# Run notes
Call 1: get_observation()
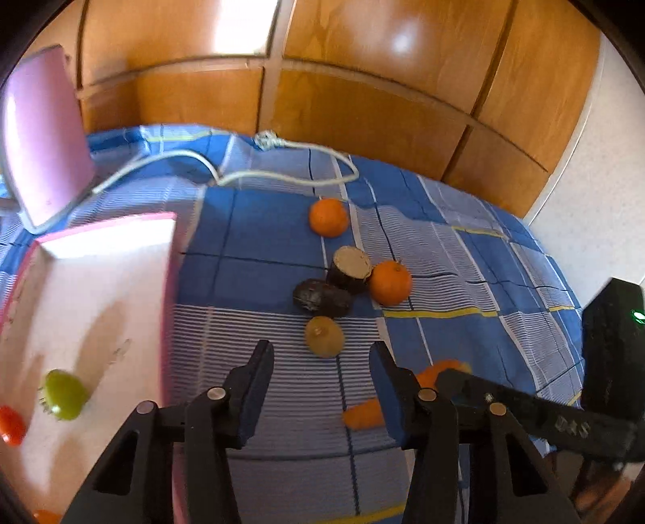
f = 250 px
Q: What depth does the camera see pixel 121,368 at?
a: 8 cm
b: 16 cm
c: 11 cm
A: c
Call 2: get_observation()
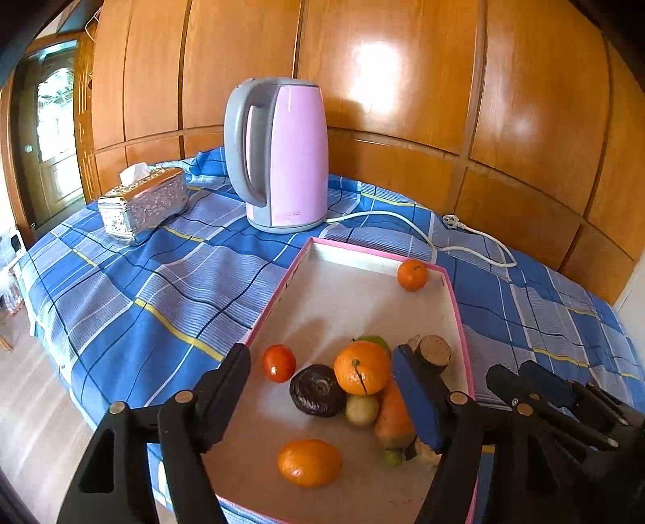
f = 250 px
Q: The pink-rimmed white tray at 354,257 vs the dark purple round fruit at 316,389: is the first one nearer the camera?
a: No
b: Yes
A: a
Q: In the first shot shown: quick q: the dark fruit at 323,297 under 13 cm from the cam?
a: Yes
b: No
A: b
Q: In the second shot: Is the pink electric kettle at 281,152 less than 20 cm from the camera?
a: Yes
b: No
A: b
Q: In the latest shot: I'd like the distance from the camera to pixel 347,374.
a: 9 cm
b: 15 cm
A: b
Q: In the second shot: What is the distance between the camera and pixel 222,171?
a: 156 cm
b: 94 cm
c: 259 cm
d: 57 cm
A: d
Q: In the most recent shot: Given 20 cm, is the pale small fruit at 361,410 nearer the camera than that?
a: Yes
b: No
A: a
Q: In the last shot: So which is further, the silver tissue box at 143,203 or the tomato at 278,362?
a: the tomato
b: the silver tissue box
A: b
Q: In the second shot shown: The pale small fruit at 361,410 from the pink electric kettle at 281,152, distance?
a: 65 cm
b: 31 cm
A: b
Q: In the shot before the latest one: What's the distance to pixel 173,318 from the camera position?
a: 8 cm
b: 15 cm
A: b
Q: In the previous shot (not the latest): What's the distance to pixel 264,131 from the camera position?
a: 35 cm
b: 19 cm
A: a
